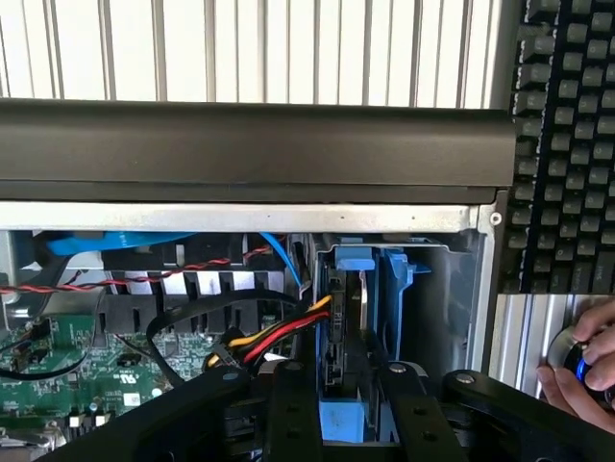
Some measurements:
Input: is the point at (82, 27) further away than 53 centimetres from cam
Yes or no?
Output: No
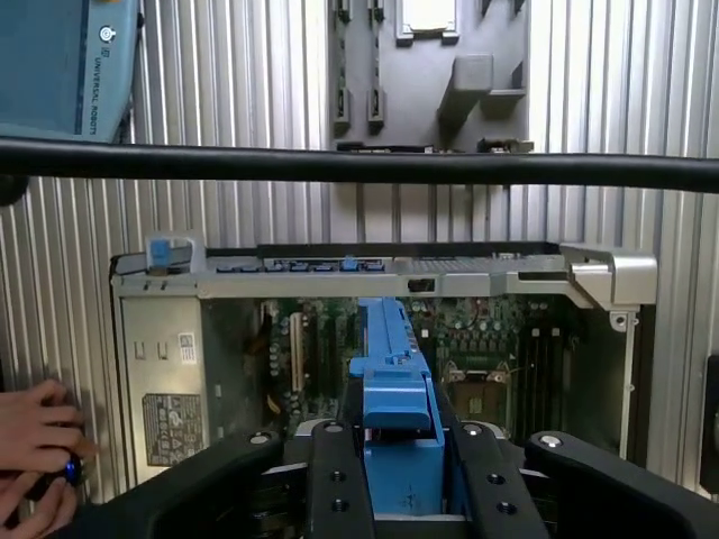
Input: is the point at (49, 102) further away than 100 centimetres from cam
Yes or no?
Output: No
